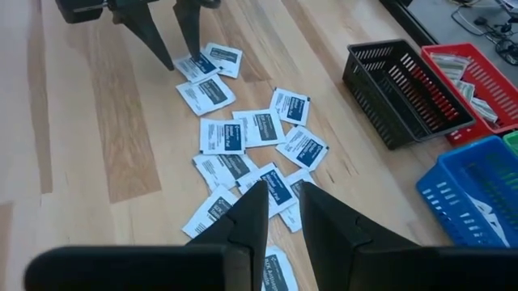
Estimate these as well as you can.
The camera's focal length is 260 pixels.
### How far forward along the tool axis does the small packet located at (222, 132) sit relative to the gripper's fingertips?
191 millimetres along the approach axis.

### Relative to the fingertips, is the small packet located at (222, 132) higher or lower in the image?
The small packet located at (222, 132) is higher in the image.

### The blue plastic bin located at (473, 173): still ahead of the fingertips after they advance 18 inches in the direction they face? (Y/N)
N.

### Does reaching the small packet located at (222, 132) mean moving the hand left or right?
Left, I think.

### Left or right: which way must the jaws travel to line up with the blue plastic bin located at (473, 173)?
Should be right.

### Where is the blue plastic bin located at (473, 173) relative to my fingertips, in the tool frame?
Go 271 millimetres to the right, 98 millimetres down and 213 millimetres forward.

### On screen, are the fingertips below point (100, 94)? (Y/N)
Y.

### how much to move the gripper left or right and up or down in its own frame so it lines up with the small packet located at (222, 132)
The in-plane displacement from the gripper axis to the small packet located at (222, 132) amounts to 53 millimetres to the left and 36 millimetres down.

